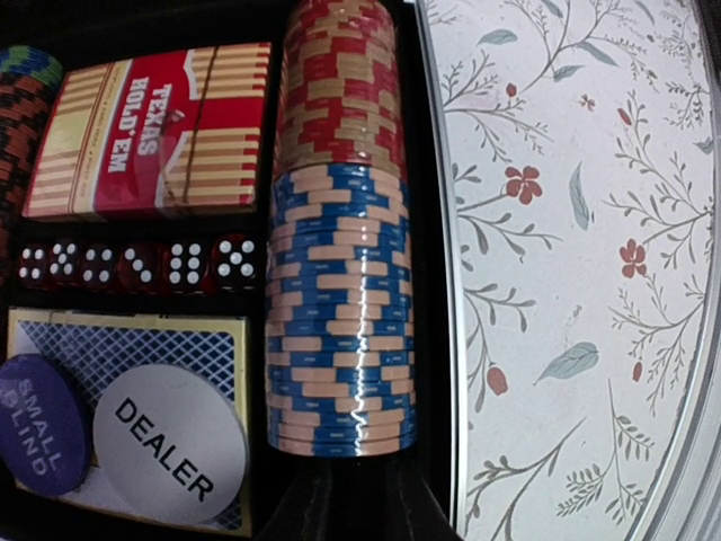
The real-world distance between the spot at pixel <541, 361> and the spot at pixel <279, 106> is approximately 124 mm.
The real-world distance between the spot at pixel <302, 73> and the spot at pixel <287, 375> is approximately 80 mm.
The real-world distance between the spot at pixel <505, 106> and the spot at pixel <642, 182> is approximately 80 mm.
